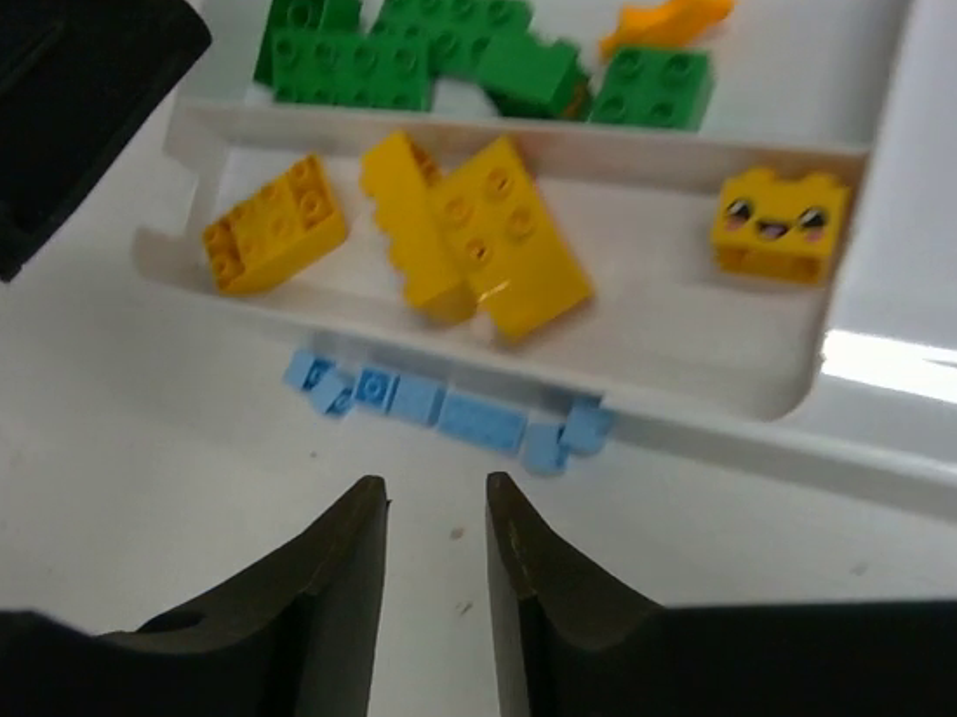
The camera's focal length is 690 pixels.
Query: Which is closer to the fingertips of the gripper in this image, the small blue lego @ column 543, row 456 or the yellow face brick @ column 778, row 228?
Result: small blue lego
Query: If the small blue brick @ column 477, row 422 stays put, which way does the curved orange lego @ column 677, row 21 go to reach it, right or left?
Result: left
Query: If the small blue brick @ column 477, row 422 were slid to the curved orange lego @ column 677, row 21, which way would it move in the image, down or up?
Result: up
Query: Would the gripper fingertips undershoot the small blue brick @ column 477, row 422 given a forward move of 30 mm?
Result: yes
